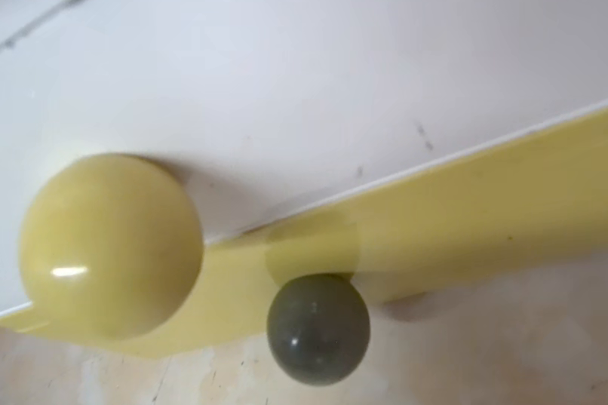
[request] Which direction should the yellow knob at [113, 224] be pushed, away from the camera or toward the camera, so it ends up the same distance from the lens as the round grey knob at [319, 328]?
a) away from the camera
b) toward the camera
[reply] a) away from the camera
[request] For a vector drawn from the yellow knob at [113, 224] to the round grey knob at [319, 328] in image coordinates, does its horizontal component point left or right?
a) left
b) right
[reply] b) right
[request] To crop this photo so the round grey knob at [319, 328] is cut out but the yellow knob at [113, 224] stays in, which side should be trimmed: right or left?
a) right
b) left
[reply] a) right
